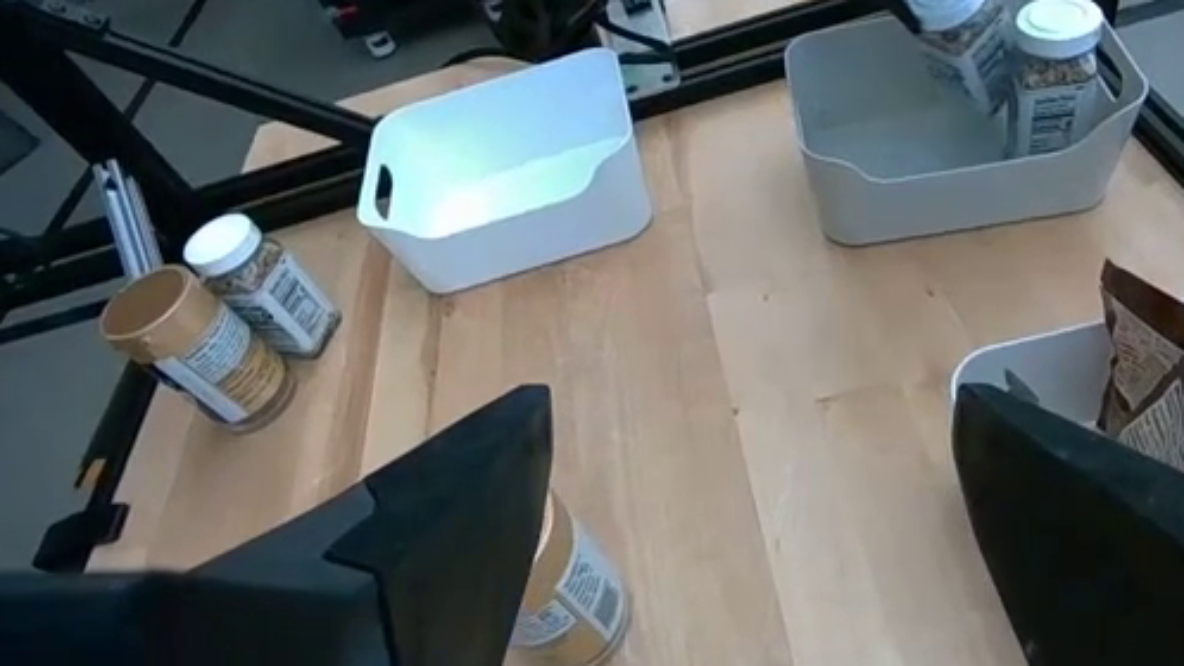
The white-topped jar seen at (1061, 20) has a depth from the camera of 0.427 meters.
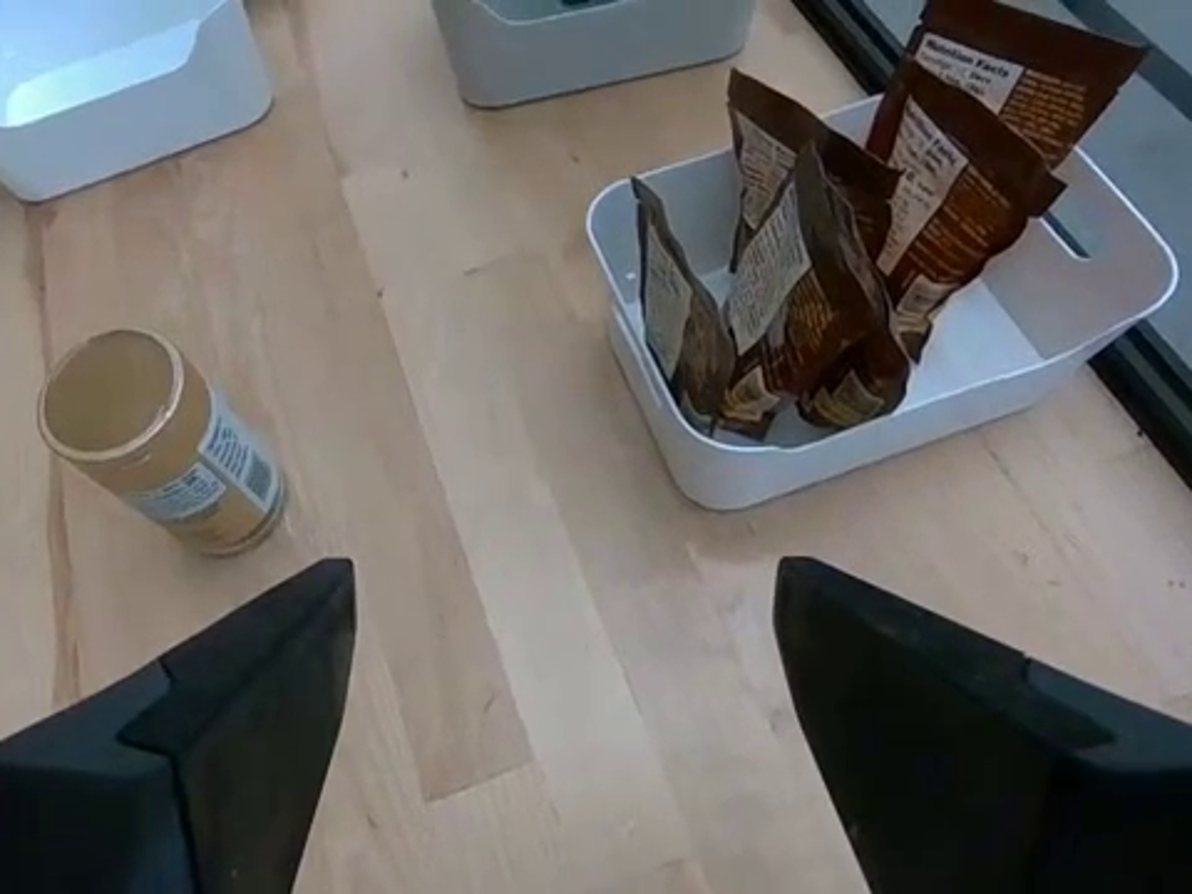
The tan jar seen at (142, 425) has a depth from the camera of 0.299 meters.
